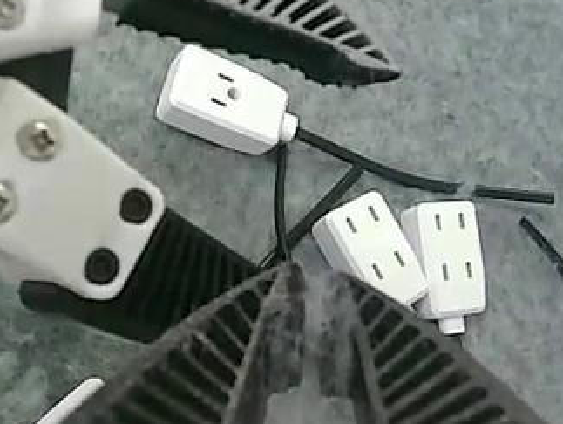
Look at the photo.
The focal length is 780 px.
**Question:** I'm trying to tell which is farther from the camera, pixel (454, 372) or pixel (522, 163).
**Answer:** pixel (522, 163)

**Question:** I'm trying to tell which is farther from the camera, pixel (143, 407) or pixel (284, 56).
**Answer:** pixel (284, 56)

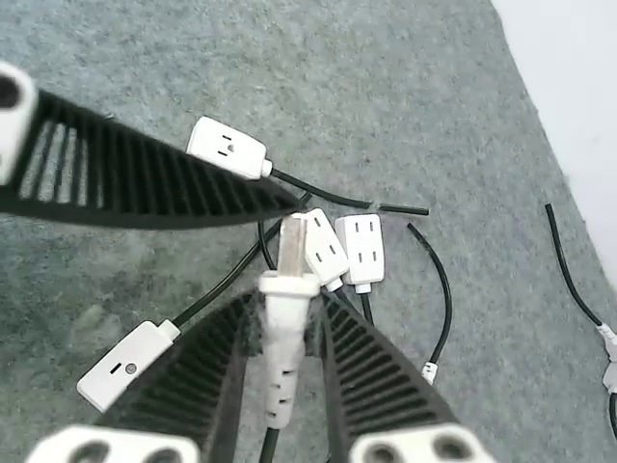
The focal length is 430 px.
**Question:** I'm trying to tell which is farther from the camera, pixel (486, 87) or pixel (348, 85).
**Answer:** pixel (486, 87)

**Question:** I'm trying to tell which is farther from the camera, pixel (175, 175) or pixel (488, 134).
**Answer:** pixel (488, 134)

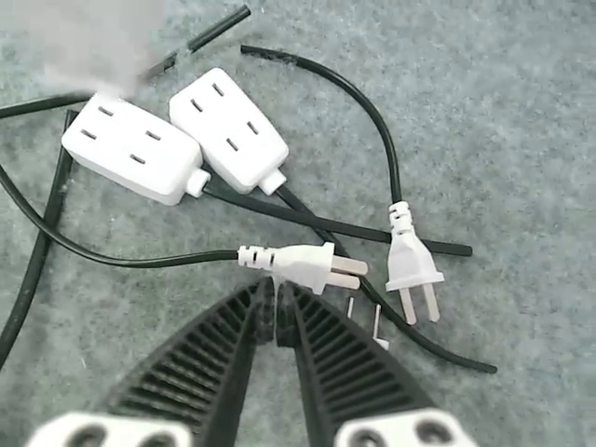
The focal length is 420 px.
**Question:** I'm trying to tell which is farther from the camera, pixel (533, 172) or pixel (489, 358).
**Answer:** pixel (533, 172)

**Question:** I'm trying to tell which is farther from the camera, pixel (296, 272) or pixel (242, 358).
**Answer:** pixel (296, 272)

